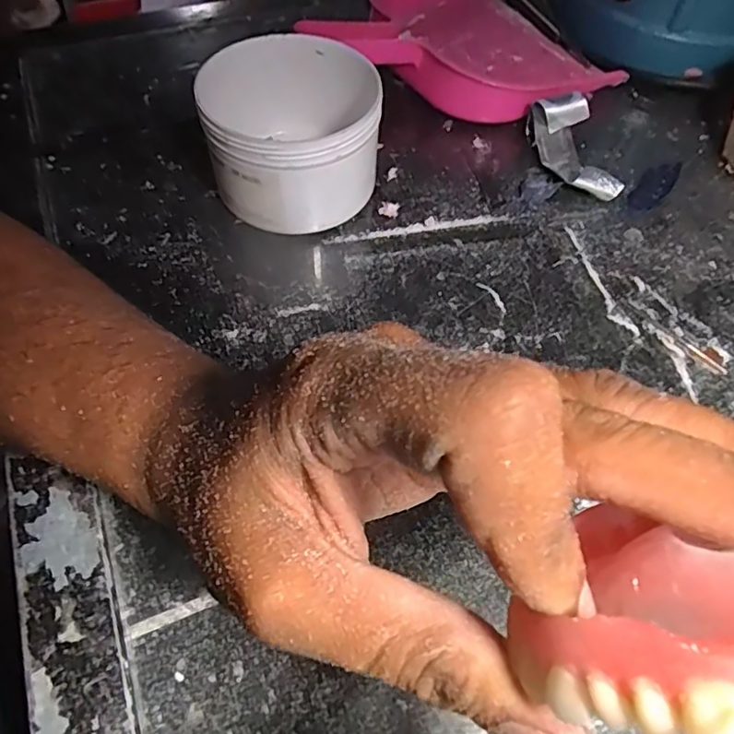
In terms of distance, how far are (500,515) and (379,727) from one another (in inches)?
5.79

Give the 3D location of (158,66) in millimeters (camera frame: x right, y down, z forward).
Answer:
(-142, -204, 391)

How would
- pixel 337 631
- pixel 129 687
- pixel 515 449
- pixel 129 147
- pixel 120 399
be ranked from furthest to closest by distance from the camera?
pixel 129 147
pixel 129 687
pixel 120 399
pixel 337 631
pixel 515 449

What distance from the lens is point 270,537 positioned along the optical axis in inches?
4.84

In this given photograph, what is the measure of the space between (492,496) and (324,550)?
5.0 cm

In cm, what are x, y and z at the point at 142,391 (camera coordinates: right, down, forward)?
(-6.9, 0.8, 17.7)

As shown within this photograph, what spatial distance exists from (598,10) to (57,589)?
1.502 feet

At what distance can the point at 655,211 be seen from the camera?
32.9cm

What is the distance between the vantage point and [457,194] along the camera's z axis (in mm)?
332

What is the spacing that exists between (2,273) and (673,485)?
22.3 centimetres

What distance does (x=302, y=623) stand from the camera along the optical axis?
0.379 ft

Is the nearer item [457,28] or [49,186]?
[49,186]

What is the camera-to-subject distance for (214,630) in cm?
20.6

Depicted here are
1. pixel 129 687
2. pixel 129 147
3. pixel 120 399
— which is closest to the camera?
pixel 120 399

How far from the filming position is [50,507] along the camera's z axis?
9.05 inches

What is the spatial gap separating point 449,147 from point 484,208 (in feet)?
0.187

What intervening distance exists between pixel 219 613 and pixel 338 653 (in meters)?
0.110

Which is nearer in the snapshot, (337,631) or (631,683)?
(631,683)

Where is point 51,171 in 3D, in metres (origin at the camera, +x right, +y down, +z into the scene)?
(-0.183, -0.113, 0.332)

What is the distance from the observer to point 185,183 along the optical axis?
0.330 m

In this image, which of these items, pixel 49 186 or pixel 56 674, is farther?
pixel 49 186

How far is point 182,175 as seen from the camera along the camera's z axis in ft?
1.094

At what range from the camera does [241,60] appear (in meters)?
0.300
